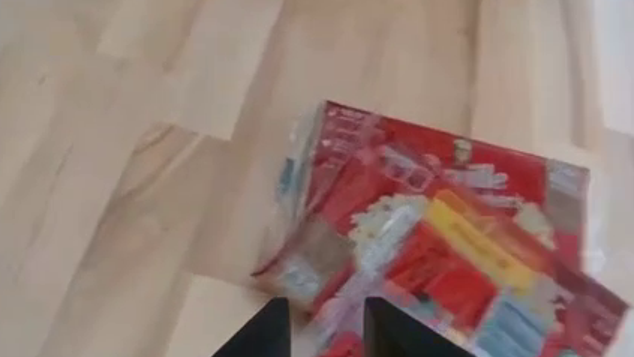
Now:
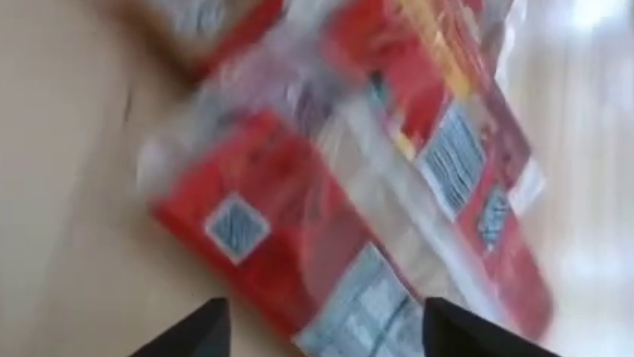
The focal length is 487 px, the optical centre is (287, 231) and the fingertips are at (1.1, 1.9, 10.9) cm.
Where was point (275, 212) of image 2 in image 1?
out of view
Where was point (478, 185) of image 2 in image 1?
[542, 353]
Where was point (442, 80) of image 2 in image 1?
[488, 280]
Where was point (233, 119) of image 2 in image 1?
[326, 342]
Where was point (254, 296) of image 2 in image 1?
out of view
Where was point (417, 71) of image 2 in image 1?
[460, 281]
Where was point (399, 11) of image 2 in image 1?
[440, 243]
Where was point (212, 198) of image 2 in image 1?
out of view
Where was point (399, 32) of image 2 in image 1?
[441, 257]
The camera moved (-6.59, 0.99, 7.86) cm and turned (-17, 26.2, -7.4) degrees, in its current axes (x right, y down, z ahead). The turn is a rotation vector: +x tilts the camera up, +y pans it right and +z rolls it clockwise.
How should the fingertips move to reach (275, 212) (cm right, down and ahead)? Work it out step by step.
Same point in image 1: out of view, so can't triangulate
Depth by eye ≈ 12.0 cm
Right of the camera = (x − centre x) × depth / focal length = (275 − 287) × 12.0 / 487 = -0.3 cm
Down from the camera = (y − centre y) × depth / focal length = (212 − 231) × 12.0 / 487 = -0.5 cm
From the fingertips = (right, down, depth) − fingertips = (-0.3, -0.5, 12.0) − (1.1, 1.9, 10.9) = (-1.4, -2.4, 1.1) cm
Between the fingers? no
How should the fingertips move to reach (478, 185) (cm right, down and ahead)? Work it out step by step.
Same point in image 1: (542, 353)
Lens distortion: small
Corrected for the turn = (542, 353) rotated by (17, -26.2, 7.4) degrees = (289, 213)
Shift in x = 289 − 478 = -189 px
Pixels from centre = 289 − 287 = 2 px
Depth = (focal length × move right − pixels from centre × move ahead) / shift = (487 × (-6.59) − 2 × 7.86) / (-189) = (-3209.33 − 15.72) / (-189) = -3225.05 / (-189) = 17.1 cm
Right of the camera = (x − centre x) × depth / focal length = (478 − 287) × 17.1 / 487 = 6.7 cm
Down from the camera = (y − centre y) × depth / focal length = (185 − 231) × 17.1 / 487 = -1.6 cm
From the fingertips = (right, down, depth) − fingertips = (6.7, -1.6, 17.1) − (1.1, 1.9, 10.9) = (5.6, -3.5, 6.2) cm
Between the fingers? no
